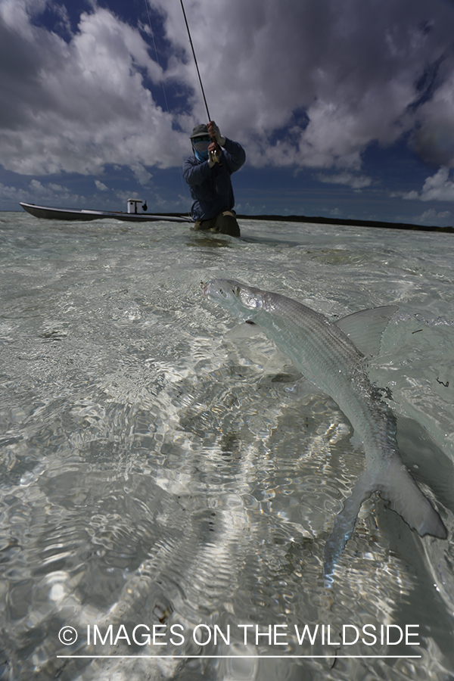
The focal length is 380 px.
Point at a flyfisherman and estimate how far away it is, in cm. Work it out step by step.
Pixel: (213, 179)
Edges: (210, 122), (216, 231)
Span in pixels = √((216 - 210)² + (231 - 122)²) = 109 px
True span ≈ 105.0 cm
Depth = focal length × true span / span in pixels = 380 × 105.0 / 109 = 366.1 cm
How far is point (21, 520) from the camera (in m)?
0.579
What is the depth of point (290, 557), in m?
0.571
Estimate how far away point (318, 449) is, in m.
0.760
